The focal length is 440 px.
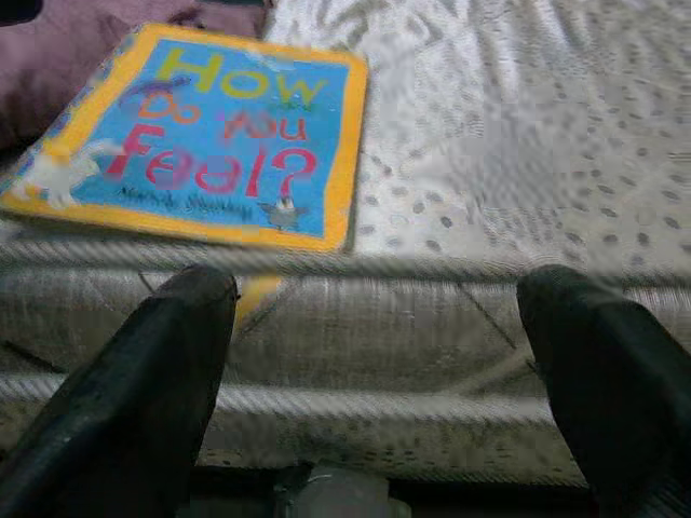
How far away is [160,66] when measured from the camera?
0.949 feet

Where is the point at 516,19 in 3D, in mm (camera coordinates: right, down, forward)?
(155, -213, 395)

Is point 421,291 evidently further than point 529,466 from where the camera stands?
No

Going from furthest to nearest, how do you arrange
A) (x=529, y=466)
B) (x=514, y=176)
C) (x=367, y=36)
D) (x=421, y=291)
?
(x=367, y=36) > (x=529, y=466) > (x=514, y=176) > (x=421, y=291)

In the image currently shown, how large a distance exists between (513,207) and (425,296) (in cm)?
7.5

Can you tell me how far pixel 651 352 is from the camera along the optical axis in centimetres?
6.2

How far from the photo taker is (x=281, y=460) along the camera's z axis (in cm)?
29.7

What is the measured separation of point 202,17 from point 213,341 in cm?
33.5

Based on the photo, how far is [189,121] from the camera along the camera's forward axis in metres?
0.259

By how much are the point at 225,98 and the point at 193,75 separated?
33mm

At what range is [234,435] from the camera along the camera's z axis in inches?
10.28

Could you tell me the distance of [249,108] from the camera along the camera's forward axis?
0.898 ft

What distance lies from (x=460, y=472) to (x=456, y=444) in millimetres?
55

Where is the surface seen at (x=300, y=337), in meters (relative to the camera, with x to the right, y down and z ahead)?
(-0.020, 0.038, 0.204)

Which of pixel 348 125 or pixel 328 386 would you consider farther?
pixel 348 125

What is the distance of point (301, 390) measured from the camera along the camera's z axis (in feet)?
0.720

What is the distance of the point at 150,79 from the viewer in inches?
11.02

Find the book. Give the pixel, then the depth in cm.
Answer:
(204,140), 25.1 cm
